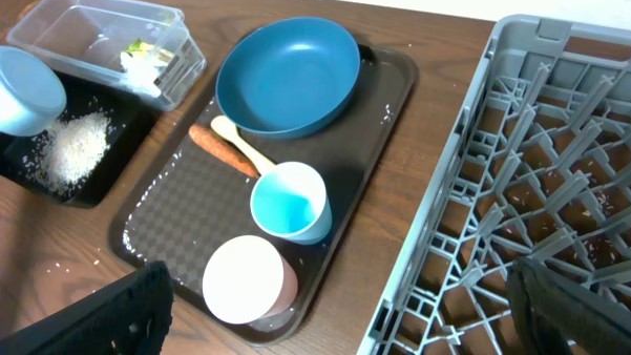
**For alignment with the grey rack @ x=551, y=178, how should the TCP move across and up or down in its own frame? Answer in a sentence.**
Shift 23.3 centimetres right and 9.3 centimetres down.

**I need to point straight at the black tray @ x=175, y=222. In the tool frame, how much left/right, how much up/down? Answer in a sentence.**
You'd move 20.8 centimetres left and 18.3 centimetres down.

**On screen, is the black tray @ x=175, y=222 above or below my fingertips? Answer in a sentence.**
The black tray @ x=175, y=222 appears above the fingertips in the frame.

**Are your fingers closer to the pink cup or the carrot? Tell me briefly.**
The nearer one: the pink cup.

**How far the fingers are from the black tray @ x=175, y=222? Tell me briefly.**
40.9 centimetres away.

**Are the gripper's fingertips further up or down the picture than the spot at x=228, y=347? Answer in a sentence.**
The gripper's fingertips are further up in the picture.

